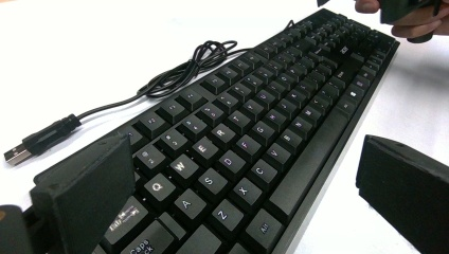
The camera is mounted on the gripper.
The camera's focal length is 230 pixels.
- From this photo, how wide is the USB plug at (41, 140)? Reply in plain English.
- Something like 1.3cm.
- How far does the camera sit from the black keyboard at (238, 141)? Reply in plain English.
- About 16.0cm.
